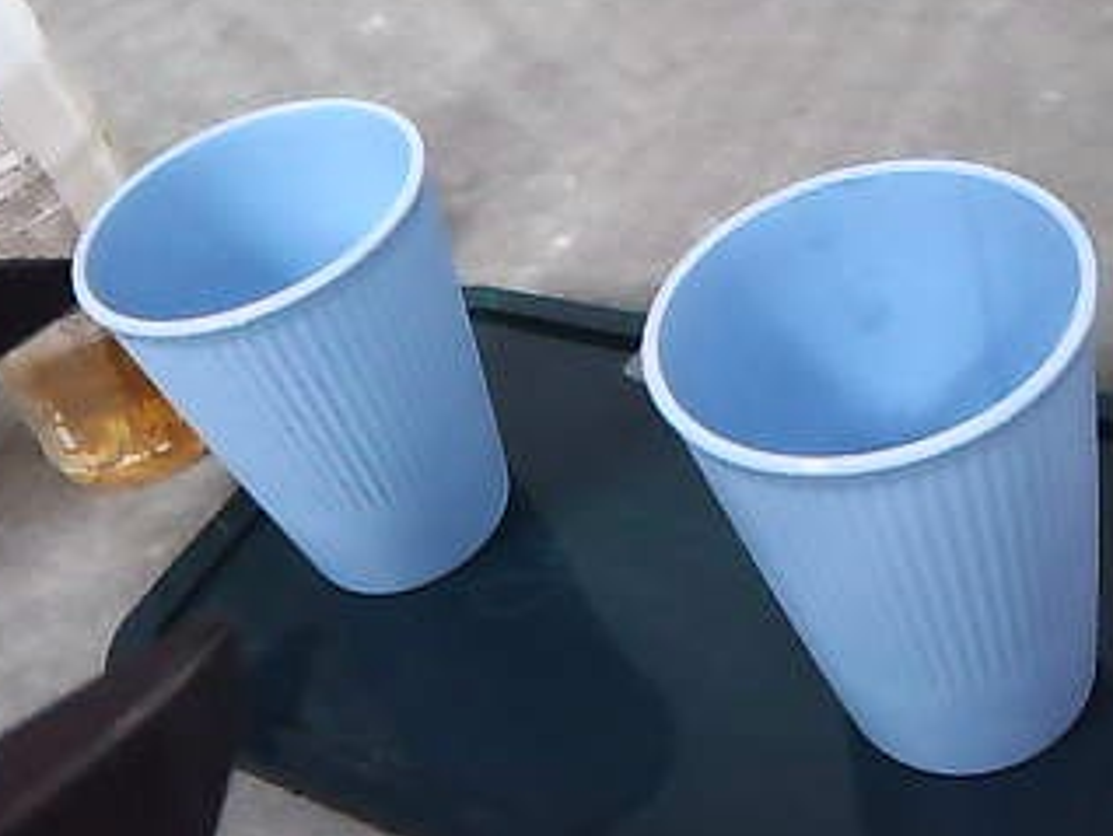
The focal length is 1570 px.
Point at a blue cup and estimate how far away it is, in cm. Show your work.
Pixel: (873, 348)
Opposite edges: (867, 166), (875, 743)
Size in the image = sqrt((875 - 867)^2 + (743 - 166)^2) = 577 px
True size: about 11.9 cm
Depth = focal length * true size / size in the image = 1570 * 11.9 / 577 = 32.4 cm
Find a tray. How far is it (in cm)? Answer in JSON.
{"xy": [593, 715], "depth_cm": 36.2}
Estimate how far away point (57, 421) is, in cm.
45.0
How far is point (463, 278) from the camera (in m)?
0.507
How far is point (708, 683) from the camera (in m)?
0.361
